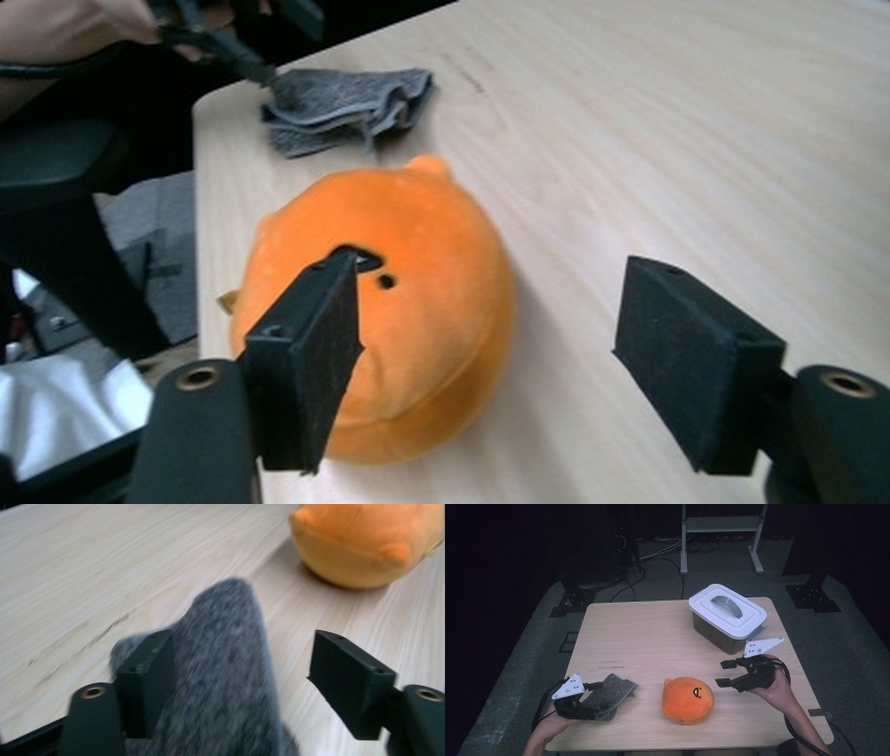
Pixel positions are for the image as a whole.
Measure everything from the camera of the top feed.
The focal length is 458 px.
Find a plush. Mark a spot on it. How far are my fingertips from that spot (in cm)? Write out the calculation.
Where the fingertips would meet: pixel (481, 278), depth ≈ 11.2 cm
Plush: pixel (408, 284), depth ≈ 16.1 cm
Forward = object depth - fingertip depth = 16.1 - 11.2 = 4.9 cm
Right of the fingertips ≈ -2.2 cm
Down from the fingertips ≈ 0.5 cm
Straight-line distance = √(forward² + right² + down²) = √(4.9² + (-2.2)² + 0.5²) = 5.4 cm
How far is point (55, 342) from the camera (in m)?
1.215
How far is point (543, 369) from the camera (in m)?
0.232
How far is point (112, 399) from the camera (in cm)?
34.9
